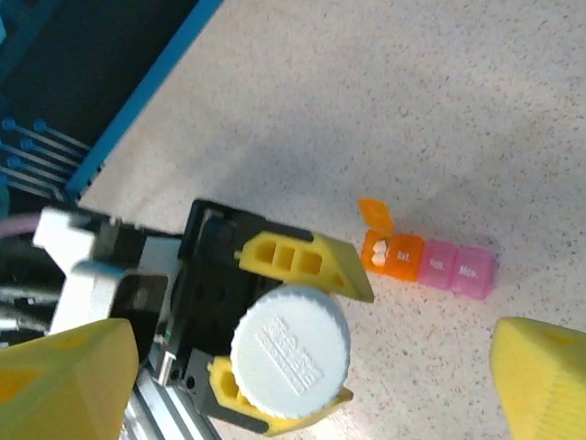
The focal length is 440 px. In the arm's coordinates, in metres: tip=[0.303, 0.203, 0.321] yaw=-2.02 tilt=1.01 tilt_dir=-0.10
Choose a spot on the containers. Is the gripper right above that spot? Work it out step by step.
Containers: at (428, 262)
Spot straight below the gripper: (504, 379)
Offset right in the picture ≈ -0.041 m
Offset up in the picture ≈ 0.092 m
Picture right, in the arm's axes = (cos(yaw), sin(yaw)) = (cos(-2.02), sin(-2.02)) = (-0.434, -0.901)
Picture up, in the arm's axes = (-sin(yaw), cos(yaw)) = (0.901, -0.434)
Move = offset right · picture right + offset up · picture up = -0.041 · (-0.434, -0.901) + 0.092 · (0.901, -0.434) = (0.101, -0.003) m
New position = tip + move = (0.303, 0.203) + (0.101, -0.003) = (0.404, 0.200) m
Distance to move = √(0.101² + (-0.003)²) = 0.101 m
Lined up (within 0.02 m)? 0.101 ≥ 0.02, so no
